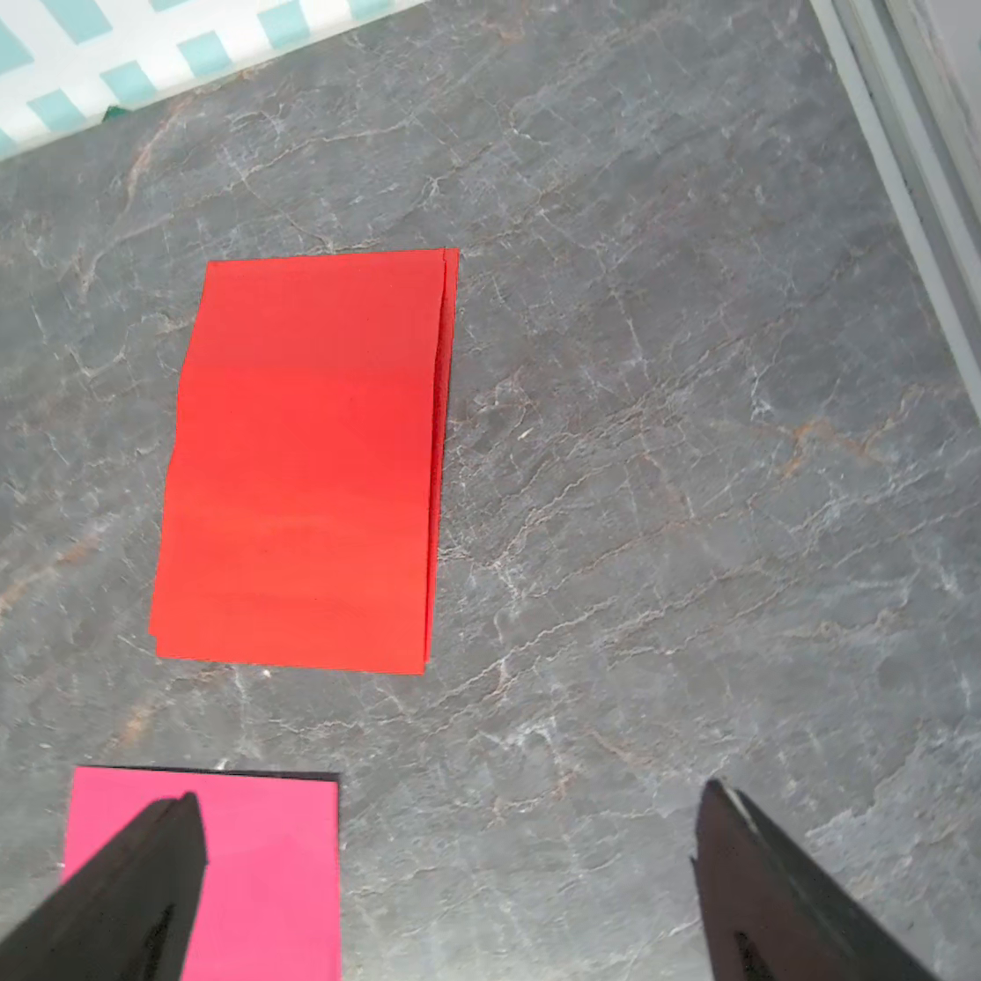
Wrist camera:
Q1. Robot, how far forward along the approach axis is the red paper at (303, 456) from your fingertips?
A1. Approximately 9.4 inches

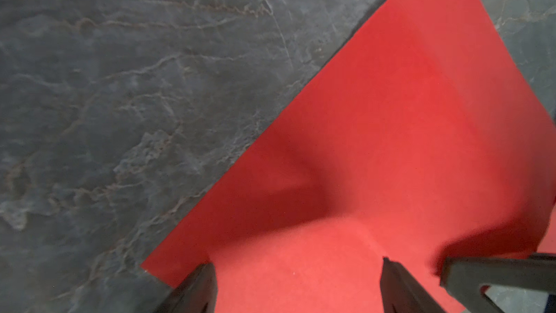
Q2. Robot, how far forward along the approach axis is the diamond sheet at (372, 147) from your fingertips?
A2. Approximately 1.7 inches

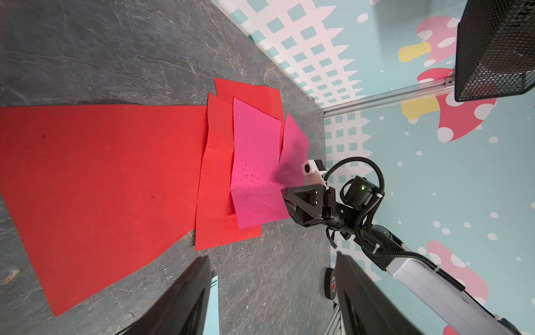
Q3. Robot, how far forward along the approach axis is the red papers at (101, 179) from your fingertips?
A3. Approximately 3.3 inches

